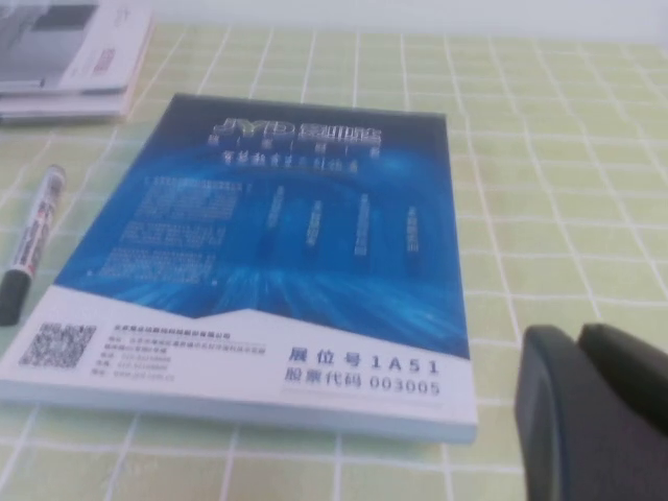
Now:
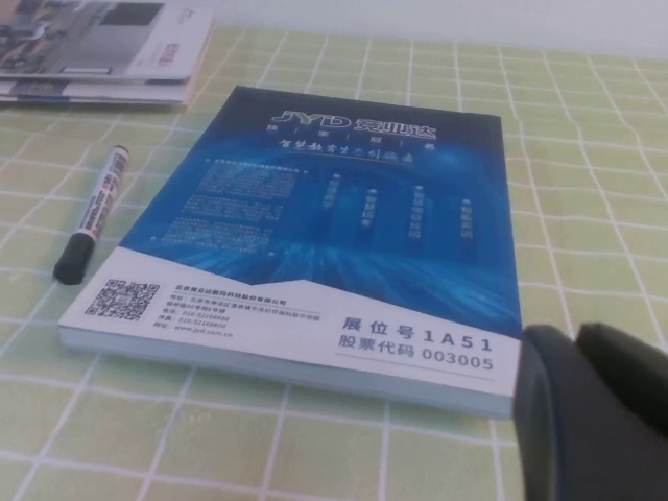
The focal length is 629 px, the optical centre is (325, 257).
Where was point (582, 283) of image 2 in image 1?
[530, 288]
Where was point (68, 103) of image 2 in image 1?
[2, 120]
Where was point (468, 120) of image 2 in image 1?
[413, 122]
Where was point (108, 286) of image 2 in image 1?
[42, 331]
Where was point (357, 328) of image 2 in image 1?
[303, 358]
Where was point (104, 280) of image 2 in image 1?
[38, 324]
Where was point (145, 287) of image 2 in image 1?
[81, 330]
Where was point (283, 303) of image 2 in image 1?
[227, 336]
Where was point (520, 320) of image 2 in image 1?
[466, 338]
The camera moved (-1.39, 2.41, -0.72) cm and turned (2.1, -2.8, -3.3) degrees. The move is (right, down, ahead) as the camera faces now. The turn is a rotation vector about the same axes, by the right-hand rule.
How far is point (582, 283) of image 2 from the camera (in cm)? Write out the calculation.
Same point in image 1: (530, 288)
Lens distortion: small
Corrected for the turn = (530, 288) rotated by (-2.1, 2.8, 3.3) degrees = (562, 325)
Parallax in y = 325 − 283 = 42 px
Pixels from centre = 325 − 257 = 68 px
Depth = (focal length × move down − pixels from centre × move ahead) / parallax = (629 × 2.41 − 68 × (-0.72)) / 42 = (1515.89 − (-48.96)) / 42 = 1564.85 / 42 = 37.3 cm
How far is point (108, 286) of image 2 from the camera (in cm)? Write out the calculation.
Same point in image 1: (42, 331)
Lens distortion: small
Corrected for the turn = (42, 331) rotated by (-2.1, 2.8, 3.3) degrees = (73, 337)
Parallax in y = 337 − 286 = 51 px
Pixels from centre = 337 − 257 = 80 px
Depth = (focal length × move down − pixels from centre × move ahead) / parallax = (629 × 2.41 − 80 × (-0.72)) / 51 = (1515.89 − (-57.6)) / 51 = 1573.49 / 51 = 30.9 cm
